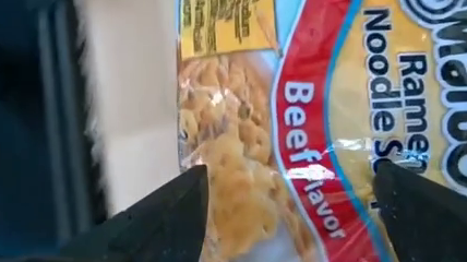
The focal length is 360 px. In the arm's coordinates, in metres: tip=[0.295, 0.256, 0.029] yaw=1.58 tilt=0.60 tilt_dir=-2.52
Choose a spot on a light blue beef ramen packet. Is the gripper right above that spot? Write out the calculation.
Light blue beef ramen packet: at (354, 97)
Going straight down, the gripper lands at: (298, 180)
Gap right in the image ≈ 0.018 m
Gap up in the image ≈ 0.024 m
Image right, in the arm's axes = (cos(yaw), sin(yaw)) = (cos(1.58), sin(1.58)) = (-0.009, 1.000)
Image up, in the arm's axes = (-sin(yaw), cos(yaw)) = (-1.000, -0.009)
Move = gap right × image right + gap up × image up = 0.018 × (-0.009, 1.000) + 0.024 × (-1.000, -0.009) = (-0.024, 0.018) m
New position = tip + move = (0.295, 0.256) + (-0.024, 0.018) = (0.271, 0.274) m
Distance to move = √((-0.024)² + 0.018²) = 0.030 m
Lined up (within 0.02 m)? 0.030 ≥ 0.02, so no
